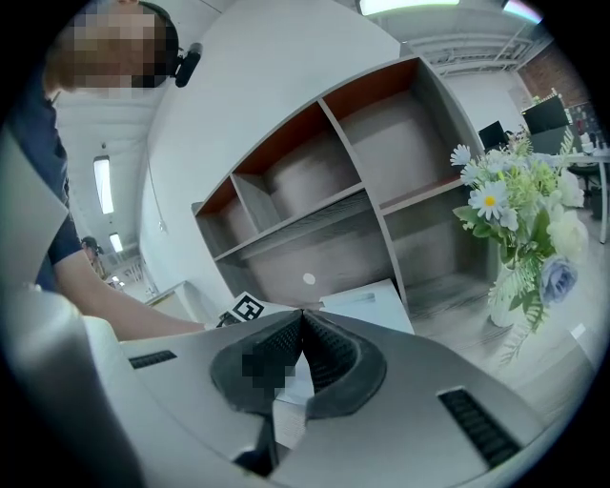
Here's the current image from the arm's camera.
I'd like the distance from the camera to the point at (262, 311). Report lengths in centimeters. about 28.2 cm
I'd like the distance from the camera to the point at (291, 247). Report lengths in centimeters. about 52.5 cm
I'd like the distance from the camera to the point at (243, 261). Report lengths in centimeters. about 64.7 cm
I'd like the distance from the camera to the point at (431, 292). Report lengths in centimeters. about 31.6 cm
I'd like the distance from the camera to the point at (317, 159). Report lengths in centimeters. about 39.5 cm
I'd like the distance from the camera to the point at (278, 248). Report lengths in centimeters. about 54.9 cm
